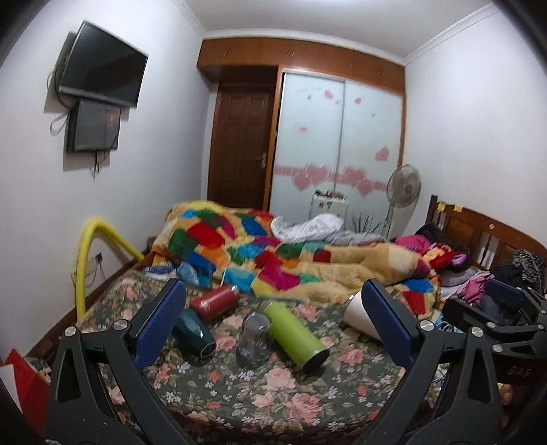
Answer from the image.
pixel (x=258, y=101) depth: 257.3 centimetres
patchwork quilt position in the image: (x=273, y=253)
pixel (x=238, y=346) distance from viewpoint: 37.1 centimetres
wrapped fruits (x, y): not found
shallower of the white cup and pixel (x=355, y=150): the white cup
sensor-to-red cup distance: 43.8 centimetres
